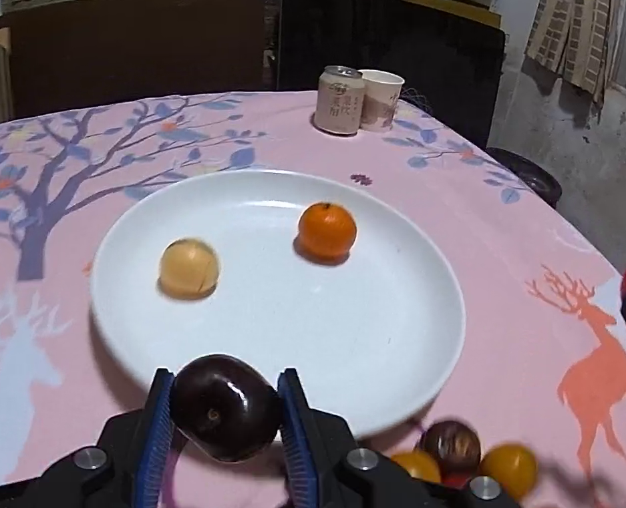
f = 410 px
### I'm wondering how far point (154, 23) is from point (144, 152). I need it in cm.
91

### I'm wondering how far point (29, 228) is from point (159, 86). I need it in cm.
105

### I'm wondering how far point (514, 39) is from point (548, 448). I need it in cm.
181

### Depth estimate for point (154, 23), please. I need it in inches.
42

